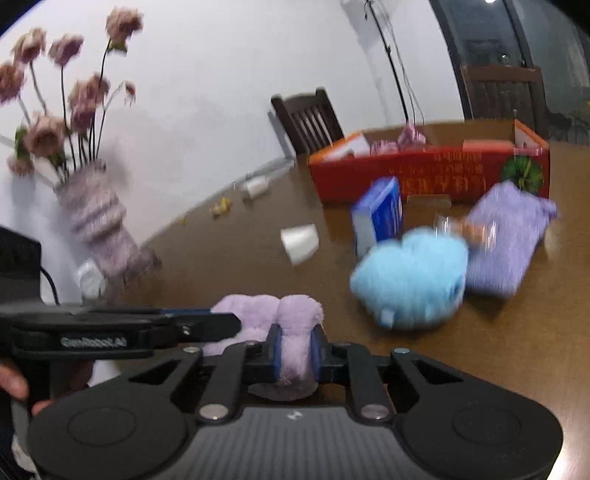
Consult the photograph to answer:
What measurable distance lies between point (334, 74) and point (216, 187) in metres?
1.028

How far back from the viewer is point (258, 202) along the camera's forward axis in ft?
1.771

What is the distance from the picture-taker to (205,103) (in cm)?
70.5

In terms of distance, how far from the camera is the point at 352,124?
1.403 m

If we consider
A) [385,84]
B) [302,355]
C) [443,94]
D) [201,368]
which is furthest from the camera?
[385,84]

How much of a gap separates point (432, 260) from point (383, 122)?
1.970 m

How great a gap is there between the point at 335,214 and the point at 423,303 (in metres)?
0.234

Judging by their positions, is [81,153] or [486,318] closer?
[486,318]

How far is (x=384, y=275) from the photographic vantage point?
0.177 metres

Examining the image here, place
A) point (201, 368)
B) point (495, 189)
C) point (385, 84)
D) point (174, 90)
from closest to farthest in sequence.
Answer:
point (201, 368) → point (495, 189) → point (174, 90) → point (385, 84)

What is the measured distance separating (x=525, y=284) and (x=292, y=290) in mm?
206

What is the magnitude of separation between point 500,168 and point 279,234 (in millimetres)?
296

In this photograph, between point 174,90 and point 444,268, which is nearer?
point 444,268

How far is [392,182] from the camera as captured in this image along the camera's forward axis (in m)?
0.252

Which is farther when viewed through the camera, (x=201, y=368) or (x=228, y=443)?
(x=201, y=368)

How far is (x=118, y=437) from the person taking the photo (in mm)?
38

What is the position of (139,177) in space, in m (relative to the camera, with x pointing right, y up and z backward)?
(-0.403, 0.228, -0.598)

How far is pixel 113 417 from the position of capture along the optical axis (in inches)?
1.74

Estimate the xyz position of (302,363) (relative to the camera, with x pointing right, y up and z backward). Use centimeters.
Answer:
(0.3, -4.7, -12.7)

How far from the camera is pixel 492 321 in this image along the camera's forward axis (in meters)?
0.148

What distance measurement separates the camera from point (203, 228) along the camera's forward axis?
52.4 centimetres

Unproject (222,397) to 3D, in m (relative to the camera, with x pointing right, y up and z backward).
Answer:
(-0.018, -0.032, -0.061)

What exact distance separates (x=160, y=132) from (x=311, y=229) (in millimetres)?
598
